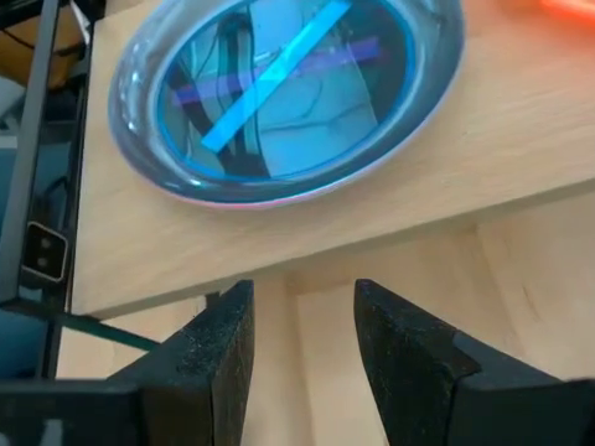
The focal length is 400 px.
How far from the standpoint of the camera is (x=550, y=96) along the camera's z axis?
15.7 centimetres

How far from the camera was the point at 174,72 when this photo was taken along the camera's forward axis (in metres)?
0.202

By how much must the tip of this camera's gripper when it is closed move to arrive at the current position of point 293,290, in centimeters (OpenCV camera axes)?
(-0.7, 3.1, 18.6)

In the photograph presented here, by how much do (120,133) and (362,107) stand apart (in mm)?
108

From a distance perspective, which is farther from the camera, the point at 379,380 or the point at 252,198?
the point at 252,198

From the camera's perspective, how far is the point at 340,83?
179 millimetres

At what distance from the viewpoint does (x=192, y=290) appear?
15.4 cm

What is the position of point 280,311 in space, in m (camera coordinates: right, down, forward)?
(-0.013, 0.064, 0.290)

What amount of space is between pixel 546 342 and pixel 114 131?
10.59 inches

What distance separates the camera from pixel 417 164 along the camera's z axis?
15.6 centimetres

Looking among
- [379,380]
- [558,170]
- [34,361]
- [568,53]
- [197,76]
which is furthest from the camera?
[34,361]

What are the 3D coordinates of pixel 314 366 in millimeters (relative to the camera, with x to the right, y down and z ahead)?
(11, 96, 268)

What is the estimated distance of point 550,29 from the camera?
6.74 inches

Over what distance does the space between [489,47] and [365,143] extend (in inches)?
2.86

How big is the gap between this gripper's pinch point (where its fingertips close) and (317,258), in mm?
43

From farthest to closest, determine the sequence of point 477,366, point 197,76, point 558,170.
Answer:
point 197,76 > point 558,170 > point 477,366

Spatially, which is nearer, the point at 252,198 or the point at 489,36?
the point at 252,198

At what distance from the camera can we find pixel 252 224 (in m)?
0.158

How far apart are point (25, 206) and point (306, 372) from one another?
7.74 inches

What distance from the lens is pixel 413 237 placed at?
0.151 meters

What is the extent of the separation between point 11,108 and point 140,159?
0.768 meters

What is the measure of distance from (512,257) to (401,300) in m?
0.219

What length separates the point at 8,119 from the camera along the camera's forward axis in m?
0.745

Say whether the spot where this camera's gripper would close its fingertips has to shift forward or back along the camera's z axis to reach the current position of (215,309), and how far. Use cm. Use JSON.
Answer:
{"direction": "back", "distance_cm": 2.6}

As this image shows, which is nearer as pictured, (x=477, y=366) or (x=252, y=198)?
(x=477, y=366)

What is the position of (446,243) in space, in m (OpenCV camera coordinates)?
(0.104, 0.014, 0.288)

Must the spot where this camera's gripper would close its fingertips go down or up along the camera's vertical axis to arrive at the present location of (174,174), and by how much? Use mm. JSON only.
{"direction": "up", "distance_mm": 40}
